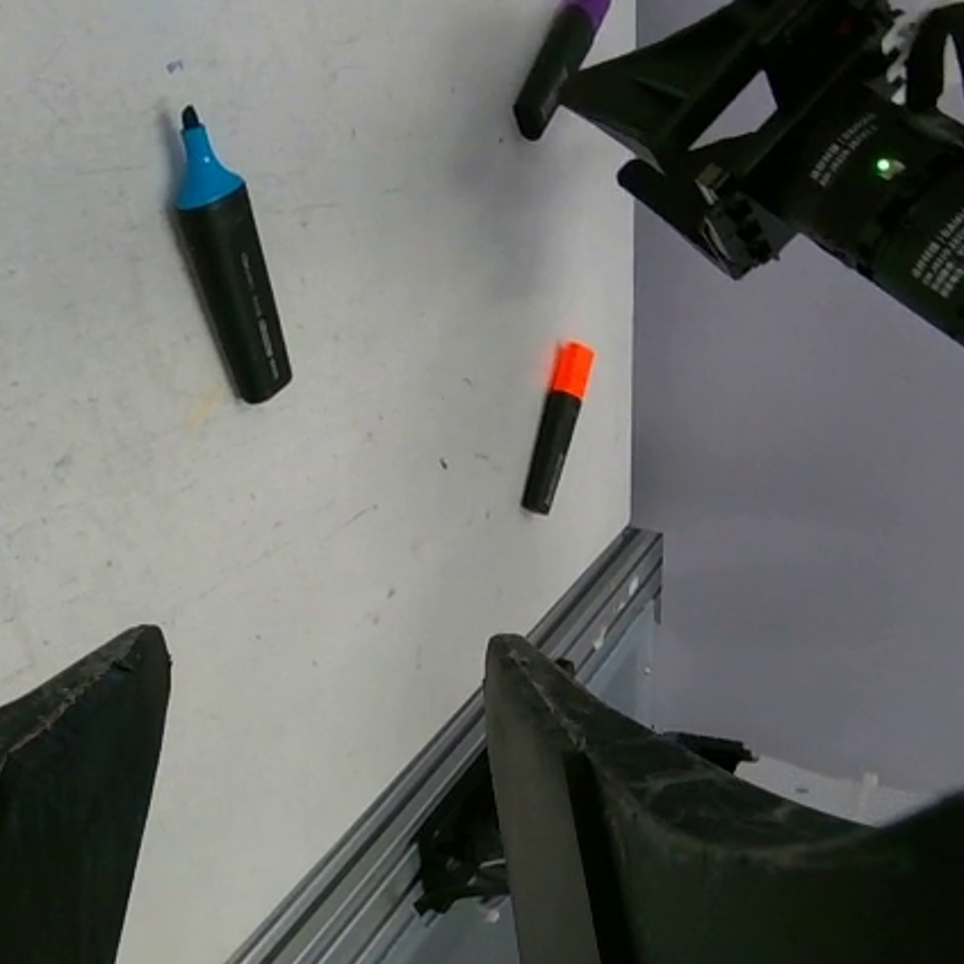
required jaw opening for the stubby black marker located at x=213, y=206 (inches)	1.0
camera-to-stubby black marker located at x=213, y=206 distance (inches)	11.2
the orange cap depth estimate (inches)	21.5
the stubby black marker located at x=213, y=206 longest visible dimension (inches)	3.9
